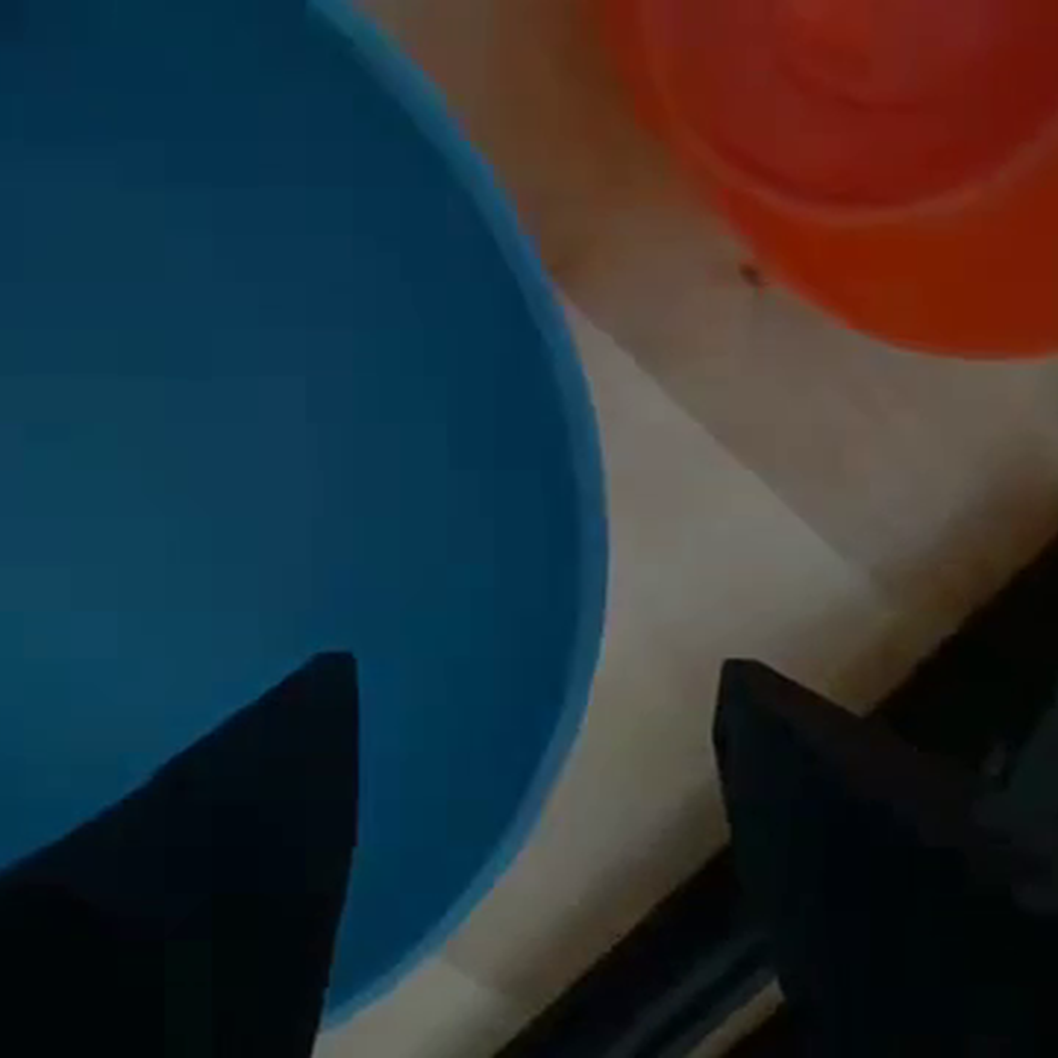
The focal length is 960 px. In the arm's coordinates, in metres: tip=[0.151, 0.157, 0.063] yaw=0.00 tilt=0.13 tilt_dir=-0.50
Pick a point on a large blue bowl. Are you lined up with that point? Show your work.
Large blue bowl: pixel (45, 383)
Going straight down, the gripper lands at: (521, 624)
Gap right in the image ≈ -0.073 m
Gap up in the image ≈ 0.018 m
Image right, in the arm's axes = (cos(yaw), sin(yaw)) = (cos(0.00), sin(0.00)) = (1.000, 0.000)
Image up, in the arm's axes = (-sin(yaw), cos(yaw)) = (0.000, 1.000)
Move = gap right * image right + gap up * image up = -0.073 * (1.000, 0.000) + 0.018 * (0.000, 1.000) = (-0.073, 0.018) m
New position = tip + move = (0.151, 0.157) + (-0.073, 0.018) = (0.078, 0.175) m
Distance to move = sqrt((-0.073)^2 + 0.018^2) = 0.075 m
Lined up (within 0.02 m)? 0.075 >= 0.02, so no
